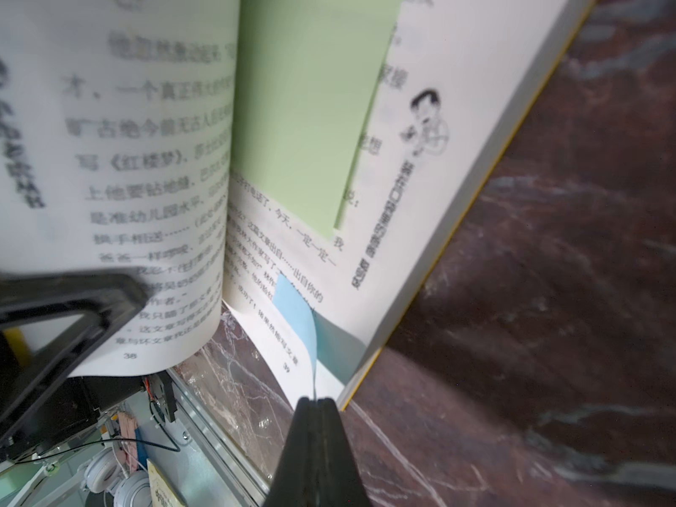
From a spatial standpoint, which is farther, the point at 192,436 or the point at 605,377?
the point at 192,436

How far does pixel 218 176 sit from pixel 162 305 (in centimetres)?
5.1

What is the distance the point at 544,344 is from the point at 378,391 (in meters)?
0.066

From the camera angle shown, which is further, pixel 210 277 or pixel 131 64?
pixel 210 277

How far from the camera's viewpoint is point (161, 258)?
0.293 feet

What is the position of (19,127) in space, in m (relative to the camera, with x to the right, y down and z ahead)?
(-0.068, -0.025, 0.055)

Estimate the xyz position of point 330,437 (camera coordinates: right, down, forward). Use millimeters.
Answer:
(-2, 45, 75)

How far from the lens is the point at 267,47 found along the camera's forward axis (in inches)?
3.29

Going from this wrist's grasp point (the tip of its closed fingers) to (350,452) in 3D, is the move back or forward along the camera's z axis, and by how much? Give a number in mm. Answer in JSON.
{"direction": "back", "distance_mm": 24}

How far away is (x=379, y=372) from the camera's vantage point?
122 millimetres

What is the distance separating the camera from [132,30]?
55mm

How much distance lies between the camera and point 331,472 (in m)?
0.066

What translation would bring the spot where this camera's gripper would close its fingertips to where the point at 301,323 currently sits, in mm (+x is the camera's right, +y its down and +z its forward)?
(-7, -23, 18)

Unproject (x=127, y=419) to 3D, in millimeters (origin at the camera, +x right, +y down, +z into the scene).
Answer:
(-479, 352, 613)

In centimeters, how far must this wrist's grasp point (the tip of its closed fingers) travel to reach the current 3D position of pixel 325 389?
1.8

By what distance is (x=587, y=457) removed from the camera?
0.272ft

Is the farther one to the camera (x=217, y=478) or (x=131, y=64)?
(x=217, y=478)

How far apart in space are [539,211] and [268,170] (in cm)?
8.1

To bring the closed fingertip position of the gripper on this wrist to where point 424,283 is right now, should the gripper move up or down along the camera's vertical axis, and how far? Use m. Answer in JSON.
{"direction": "up", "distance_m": 0.040}

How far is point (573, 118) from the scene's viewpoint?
65 millimetres

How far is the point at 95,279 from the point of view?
0.083m

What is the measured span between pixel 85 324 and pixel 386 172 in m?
0.107

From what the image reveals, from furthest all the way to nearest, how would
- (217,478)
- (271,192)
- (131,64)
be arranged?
(217,478)
(271,192)
(131,64)

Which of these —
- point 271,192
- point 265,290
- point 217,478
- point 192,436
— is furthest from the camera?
point 192,436

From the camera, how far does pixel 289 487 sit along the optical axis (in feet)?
0.200

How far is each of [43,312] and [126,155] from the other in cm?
5.6
